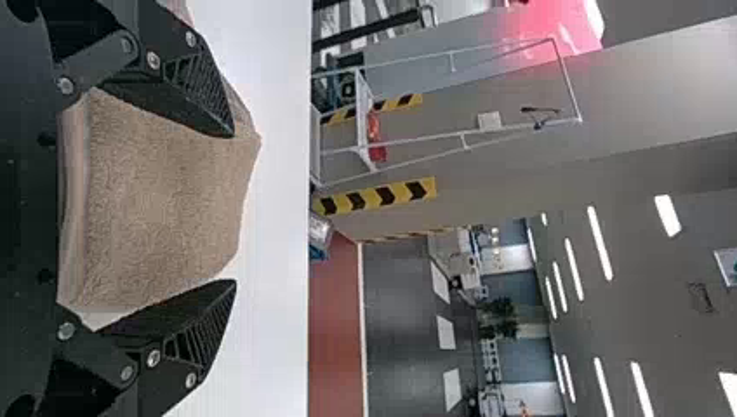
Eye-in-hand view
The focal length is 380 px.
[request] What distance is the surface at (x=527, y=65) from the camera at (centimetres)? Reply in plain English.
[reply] Seen from the camera, the surface at (x=527, y=65) lies at a depth of 227.7 cm.
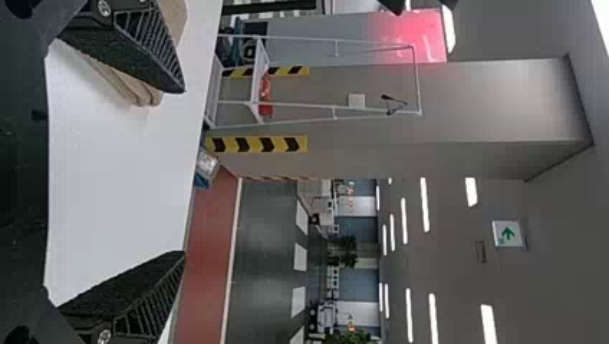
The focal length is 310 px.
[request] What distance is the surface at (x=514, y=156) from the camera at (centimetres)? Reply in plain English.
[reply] Seen from the camera, the surface at (x=514, y=156) lies at a depth of 230.9 cm.
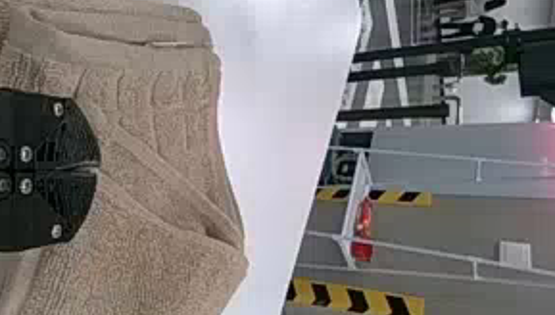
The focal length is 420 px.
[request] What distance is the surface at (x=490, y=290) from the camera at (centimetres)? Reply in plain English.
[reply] Seen from the camera, the surface at (x=490, y=290) lies at a depth of 190.2 cm.
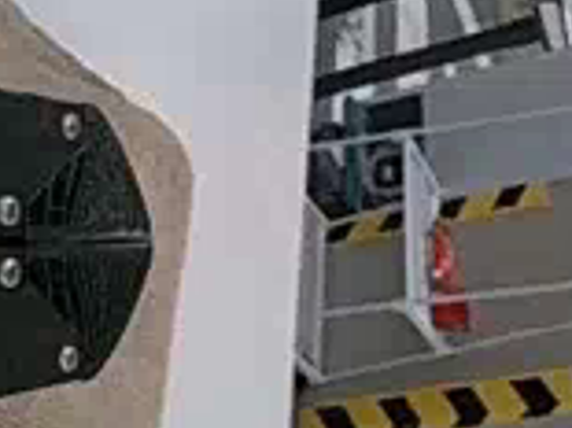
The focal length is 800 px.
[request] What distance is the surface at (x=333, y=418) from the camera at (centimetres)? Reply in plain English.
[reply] Seen from the camera, the surface at (x=333, y=418) lies at a depth of 225.3 cm.
